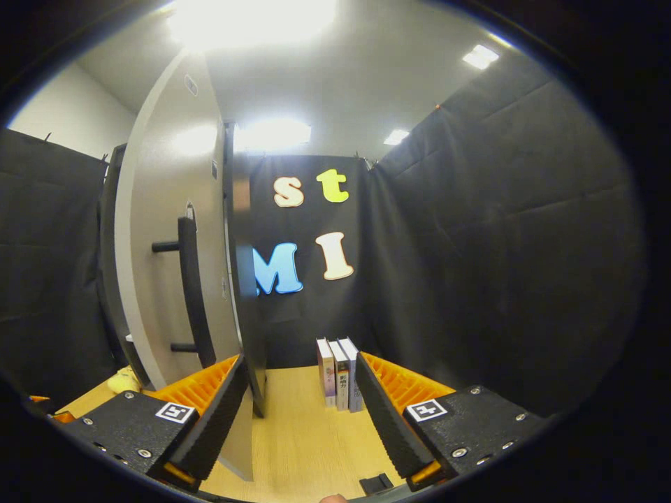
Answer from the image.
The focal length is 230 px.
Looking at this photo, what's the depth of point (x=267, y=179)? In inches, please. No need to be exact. 52 in.
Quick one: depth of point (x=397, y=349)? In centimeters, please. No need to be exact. 98 cm.
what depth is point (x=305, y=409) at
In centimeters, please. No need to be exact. 50 cm.
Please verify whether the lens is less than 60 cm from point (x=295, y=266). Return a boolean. False
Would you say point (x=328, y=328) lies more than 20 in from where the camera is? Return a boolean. True
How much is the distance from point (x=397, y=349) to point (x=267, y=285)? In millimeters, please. 788 mm.
